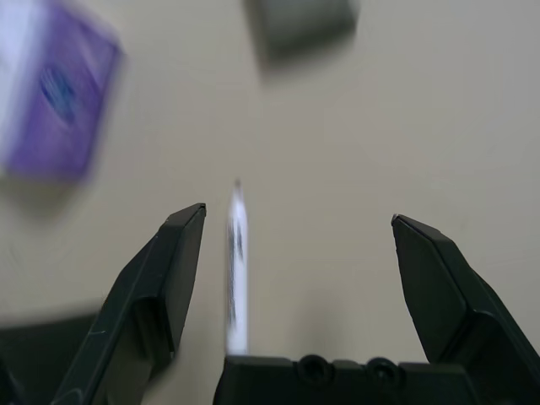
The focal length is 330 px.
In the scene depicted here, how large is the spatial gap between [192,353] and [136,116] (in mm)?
196

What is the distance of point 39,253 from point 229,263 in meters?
0.187

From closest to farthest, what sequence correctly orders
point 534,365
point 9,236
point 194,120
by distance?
point 534,365 < point 194,120 < point 9,236

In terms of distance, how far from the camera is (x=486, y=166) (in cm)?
20.0

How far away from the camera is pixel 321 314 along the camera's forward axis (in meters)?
0.222

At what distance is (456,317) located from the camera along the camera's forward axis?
0.084 m

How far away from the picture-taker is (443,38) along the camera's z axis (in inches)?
8.32

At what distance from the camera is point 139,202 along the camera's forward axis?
0.270m

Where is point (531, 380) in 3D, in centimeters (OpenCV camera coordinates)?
(5.2, 3.5, 6.5)

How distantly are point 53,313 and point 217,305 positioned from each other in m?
0.157

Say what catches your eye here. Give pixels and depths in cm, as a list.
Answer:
- marker (234,270): 23.1 cm

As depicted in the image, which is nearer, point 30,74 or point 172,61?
point 30,74

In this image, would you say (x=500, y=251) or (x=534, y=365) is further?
(x=500, y=251)

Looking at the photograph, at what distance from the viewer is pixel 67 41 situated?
0.747 feet

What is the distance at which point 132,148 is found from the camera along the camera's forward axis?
10.88 inches

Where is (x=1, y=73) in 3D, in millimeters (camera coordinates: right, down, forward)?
(-183, -89, 225)

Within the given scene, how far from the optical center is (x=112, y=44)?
10.95 inches

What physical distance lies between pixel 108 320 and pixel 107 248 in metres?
0.228
